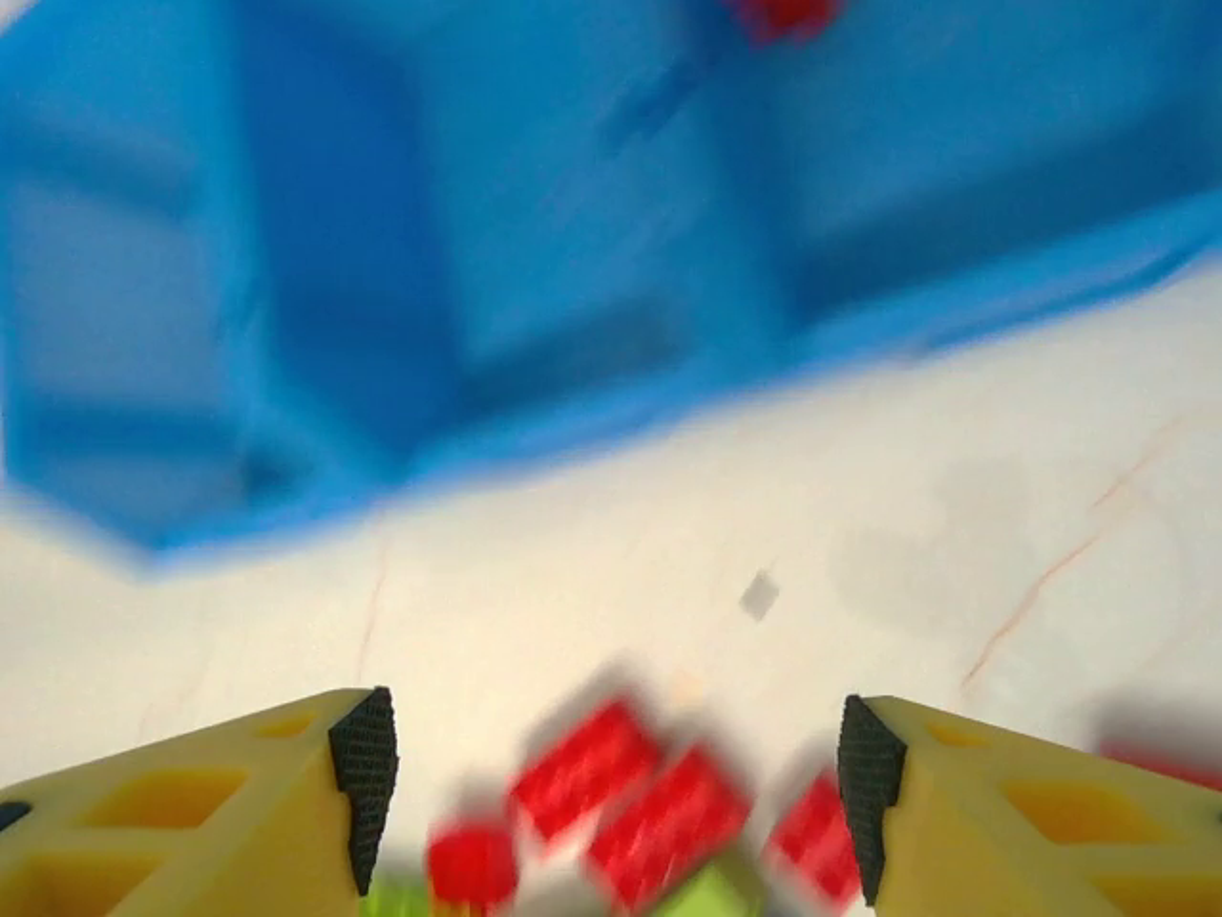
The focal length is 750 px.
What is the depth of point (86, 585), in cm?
46.1
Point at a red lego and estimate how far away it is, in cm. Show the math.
Location: (694, 810)
Edge pixels: (607, 885), (728, 779)
Size in pixels = sqrt((728 - 607)^2 + (885 - 779)^2) = 161 px
Physical size ≈ 6.3 cm
Depth = focal length * physical size / size in pixels = 750 * 6.3 / 161 = 29.3 cm
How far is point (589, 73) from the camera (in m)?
0.318
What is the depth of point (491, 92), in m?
0.338
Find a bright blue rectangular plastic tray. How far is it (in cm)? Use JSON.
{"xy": [337, 253], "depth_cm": 28.7}
